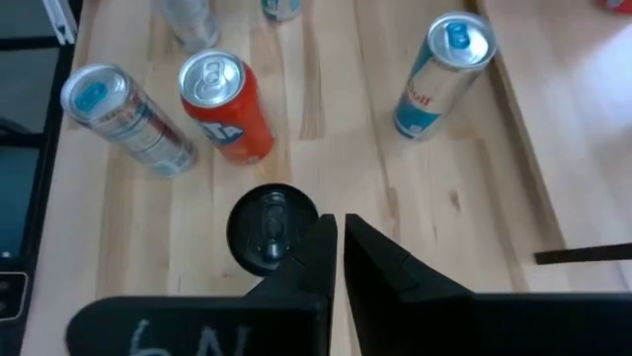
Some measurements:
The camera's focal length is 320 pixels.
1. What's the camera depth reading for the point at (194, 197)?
0.350 m.
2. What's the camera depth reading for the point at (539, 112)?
0.318 m.
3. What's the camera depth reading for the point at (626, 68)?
0.328 m.
